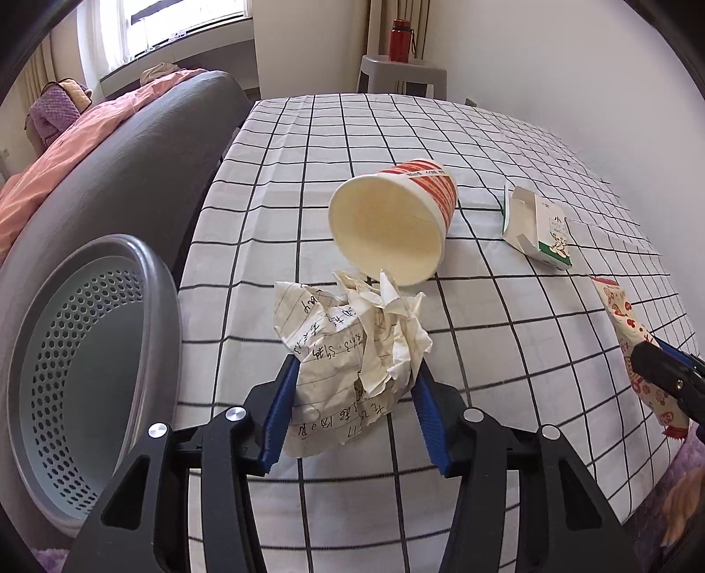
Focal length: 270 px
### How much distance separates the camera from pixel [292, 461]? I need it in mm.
116 millimetres

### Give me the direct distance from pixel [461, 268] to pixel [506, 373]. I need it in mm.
83 millimetres

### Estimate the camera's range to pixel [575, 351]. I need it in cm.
15.2 centimetres

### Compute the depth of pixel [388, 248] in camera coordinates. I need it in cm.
16.1 centimetres

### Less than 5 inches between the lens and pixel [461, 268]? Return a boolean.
false

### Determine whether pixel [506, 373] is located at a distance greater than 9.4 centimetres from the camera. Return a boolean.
true

